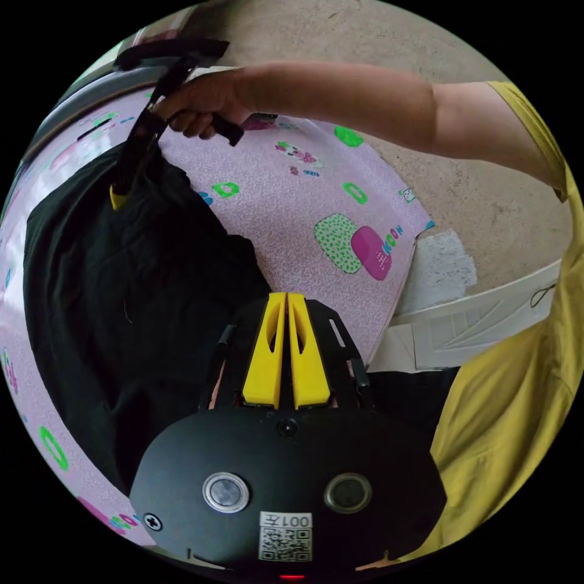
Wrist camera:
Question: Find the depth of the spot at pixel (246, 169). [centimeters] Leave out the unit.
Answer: 29.6

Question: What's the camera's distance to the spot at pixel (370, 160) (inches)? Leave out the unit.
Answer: 19.2

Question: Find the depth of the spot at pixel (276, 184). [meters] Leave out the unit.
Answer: 0.316

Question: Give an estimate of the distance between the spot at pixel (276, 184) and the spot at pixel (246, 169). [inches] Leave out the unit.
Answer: 2.9

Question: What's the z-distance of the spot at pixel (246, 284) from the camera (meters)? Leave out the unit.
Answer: 0.218

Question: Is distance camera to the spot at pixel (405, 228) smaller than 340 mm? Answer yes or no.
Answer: no

